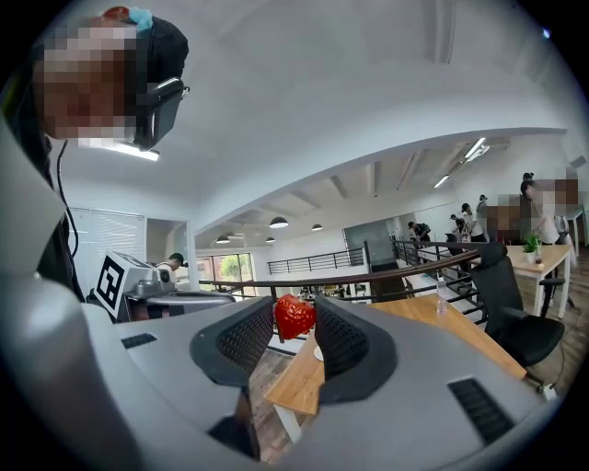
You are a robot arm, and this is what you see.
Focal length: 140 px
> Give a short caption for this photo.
Gripper holding a shiny red object in an office
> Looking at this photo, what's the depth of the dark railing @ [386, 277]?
1.06 meters.
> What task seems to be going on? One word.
grasping
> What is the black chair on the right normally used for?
sitting at a desk
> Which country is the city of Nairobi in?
Nairobi is in Kenya.
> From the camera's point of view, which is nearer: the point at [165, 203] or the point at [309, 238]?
The point at [165, 203].
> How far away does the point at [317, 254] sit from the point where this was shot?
6.28 meters.
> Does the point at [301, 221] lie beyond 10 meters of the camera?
Nope.
